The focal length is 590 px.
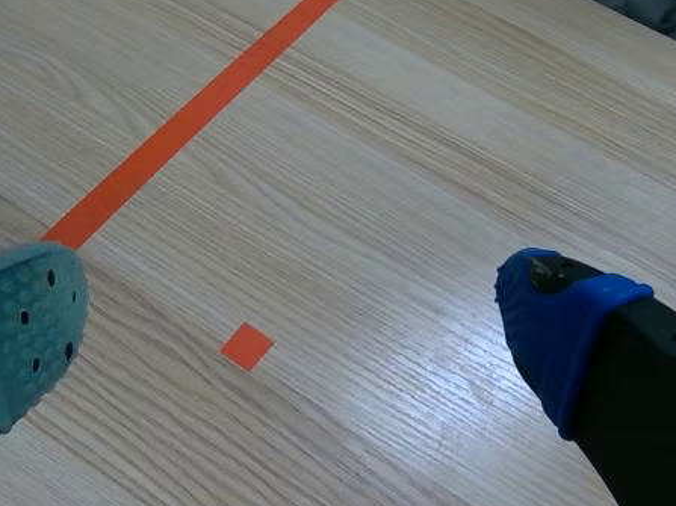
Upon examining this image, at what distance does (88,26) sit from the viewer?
398 mm

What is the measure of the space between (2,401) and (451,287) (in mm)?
267

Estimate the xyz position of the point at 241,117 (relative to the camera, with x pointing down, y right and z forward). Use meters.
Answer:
(-0.086, -0.061, 0.377)

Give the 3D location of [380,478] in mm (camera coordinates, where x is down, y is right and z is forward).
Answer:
(108, 20, 281)

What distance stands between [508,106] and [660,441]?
36.5 cm

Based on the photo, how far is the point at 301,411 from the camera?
0.292 m

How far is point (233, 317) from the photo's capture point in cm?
31.1

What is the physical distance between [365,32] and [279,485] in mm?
314

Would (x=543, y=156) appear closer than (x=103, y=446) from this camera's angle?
No

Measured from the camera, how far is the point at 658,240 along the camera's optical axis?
371 millimetres

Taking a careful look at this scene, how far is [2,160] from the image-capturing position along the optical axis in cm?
34.0

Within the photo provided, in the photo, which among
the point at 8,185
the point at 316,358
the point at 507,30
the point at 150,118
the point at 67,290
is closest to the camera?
the point at 67,290

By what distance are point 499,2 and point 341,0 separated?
0.129 m

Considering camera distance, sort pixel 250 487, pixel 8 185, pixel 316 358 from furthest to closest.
pixel 8 185
pixel 316 358
pixel 250 487

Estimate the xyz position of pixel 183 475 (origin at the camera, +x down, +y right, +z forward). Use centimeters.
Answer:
(10.2, -7.1, 27.1)

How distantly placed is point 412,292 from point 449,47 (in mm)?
205

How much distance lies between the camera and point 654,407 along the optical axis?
78mm

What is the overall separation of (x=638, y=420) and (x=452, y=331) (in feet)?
0.799

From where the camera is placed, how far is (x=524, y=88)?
0.422 metres

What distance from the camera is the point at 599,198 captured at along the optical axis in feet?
1.252

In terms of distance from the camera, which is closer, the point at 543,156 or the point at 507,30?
the point at 543,156

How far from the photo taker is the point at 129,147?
1.165ft

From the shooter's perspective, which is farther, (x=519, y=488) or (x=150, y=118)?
(x=150, y=118)
